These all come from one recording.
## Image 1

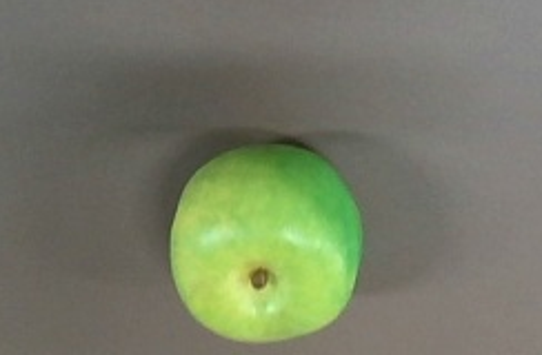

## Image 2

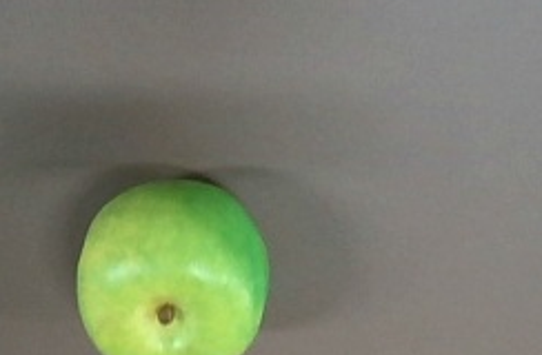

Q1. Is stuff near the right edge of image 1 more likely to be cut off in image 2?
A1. no

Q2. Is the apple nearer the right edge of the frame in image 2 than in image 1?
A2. no

